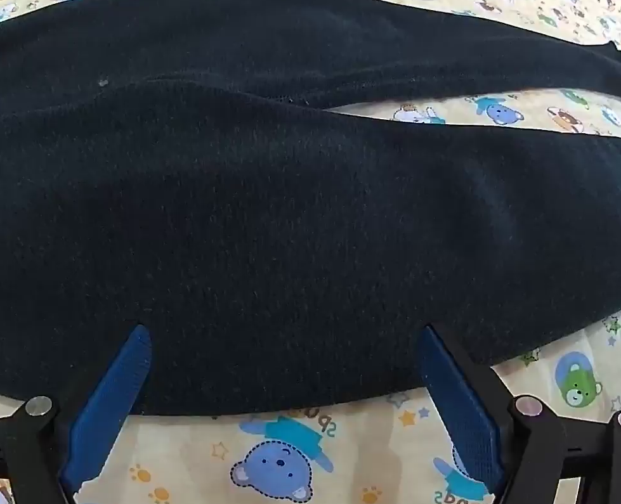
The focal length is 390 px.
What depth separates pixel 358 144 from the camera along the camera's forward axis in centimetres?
19.1

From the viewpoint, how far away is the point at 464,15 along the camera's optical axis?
1.085ft

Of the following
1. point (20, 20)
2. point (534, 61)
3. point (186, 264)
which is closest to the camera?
point (186, 264)

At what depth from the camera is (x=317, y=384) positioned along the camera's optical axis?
0.460ft

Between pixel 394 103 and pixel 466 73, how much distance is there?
0.245ft

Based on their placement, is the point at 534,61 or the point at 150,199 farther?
the point at 534,61

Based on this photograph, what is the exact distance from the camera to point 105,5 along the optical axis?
23.5 centimetres

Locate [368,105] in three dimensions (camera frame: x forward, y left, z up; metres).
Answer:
(0.233, -0.038, 0.092)

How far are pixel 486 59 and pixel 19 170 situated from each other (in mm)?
334

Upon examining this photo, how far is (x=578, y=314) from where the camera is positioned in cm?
15.8

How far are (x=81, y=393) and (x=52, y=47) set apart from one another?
271 millimetres

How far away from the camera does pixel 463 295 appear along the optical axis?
160 millimetres

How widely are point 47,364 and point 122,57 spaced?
203mm

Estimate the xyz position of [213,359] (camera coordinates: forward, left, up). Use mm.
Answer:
(139, 36, -40)

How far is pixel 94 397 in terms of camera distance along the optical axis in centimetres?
7.5

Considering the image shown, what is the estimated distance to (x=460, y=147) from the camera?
0.654ft

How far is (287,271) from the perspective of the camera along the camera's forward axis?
0.515 feet

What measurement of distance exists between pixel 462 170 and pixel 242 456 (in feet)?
0.56

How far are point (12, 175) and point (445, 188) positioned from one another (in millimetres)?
224

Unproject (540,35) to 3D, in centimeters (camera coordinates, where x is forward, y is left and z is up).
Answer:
(30.6, -24.3, 21.4)

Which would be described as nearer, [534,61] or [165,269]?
[165,269]

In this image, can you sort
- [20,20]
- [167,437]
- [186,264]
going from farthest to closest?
1. [20,20]
2. [186,264]
3. [167,437]
